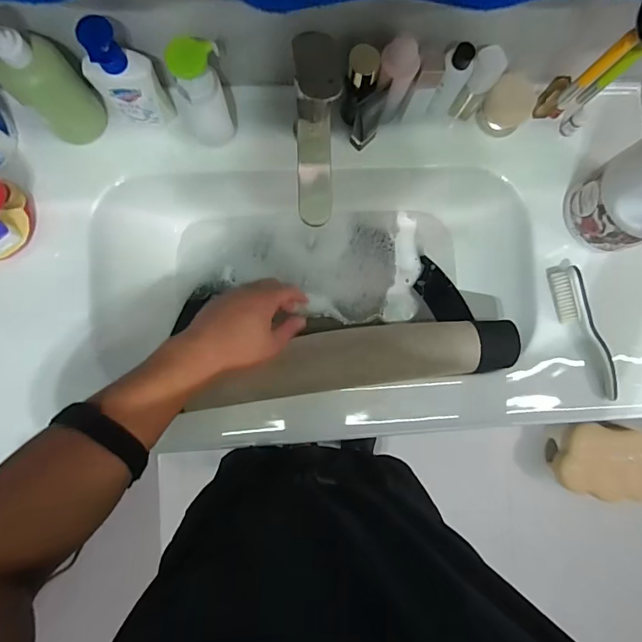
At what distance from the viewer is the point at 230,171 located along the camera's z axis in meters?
0.683

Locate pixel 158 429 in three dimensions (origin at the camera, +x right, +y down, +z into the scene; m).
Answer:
(-0.145, 0.098, 0.407)

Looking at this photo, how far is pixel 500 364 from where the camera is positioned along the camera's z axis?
1.968ft

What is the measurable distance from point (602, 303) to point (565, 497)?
977 mm

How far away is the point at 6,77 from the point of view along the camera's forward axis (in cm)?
50.1

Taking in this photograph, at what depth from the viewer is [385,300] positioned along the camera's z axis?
28.88 inches

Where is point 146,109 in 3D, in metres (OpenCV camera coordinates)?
(-0.224, -0.272, 0.594)

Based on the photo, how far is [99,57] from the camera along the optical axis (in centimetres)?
48.8

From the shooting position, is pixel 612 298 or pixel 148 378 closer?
pixel 148 378

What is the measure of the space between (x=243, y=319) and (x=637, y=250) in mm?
576

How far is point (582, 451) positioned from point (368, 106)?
4.337ft

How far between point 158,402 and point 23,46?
405mm

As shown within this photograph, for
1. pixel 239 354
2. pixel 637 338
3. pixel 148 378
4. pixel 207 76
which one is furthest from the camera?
pixel 637 338

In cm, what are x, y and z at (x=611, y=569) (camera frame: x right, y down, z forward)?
(85.8, 73.5, 127.1)

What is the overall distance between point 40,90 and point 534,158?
0.667 metres

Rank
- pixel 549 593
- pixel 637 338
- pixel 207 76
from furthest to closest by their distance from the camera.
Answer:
pixel 549 593
pixel 637 338
pixel 207 76

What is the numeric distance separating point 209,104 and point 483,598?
0.584 metres

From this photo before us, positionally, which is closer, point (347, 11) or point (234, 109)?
point (347, 11)

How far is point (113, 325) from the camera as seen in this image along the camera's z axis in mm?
637

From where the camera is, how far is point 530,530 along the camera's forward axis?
1436 millimetres

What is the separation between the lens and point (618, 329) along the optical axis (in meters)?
0.656

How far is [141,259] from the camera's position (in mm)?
679

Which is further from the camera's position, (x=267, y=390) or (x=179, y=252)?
(x=179, y=252)
